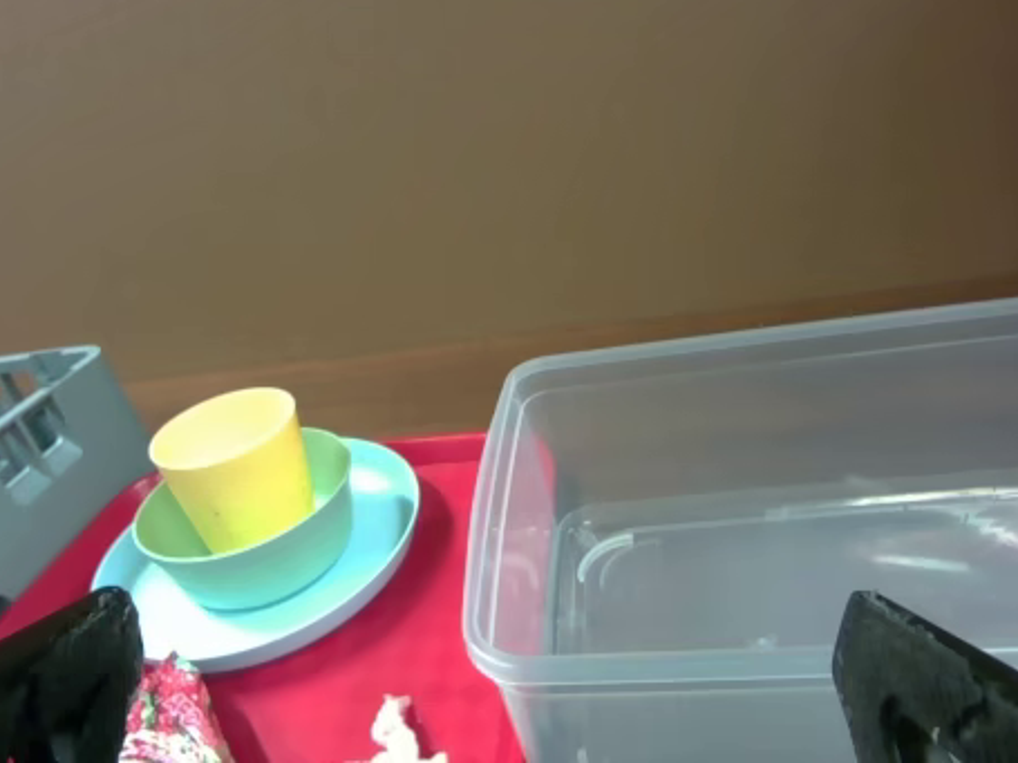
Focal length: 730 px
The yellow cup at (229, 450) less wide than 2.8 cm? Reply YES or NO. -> NO.
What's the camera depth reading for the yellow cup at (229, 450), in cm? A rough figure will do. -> 35
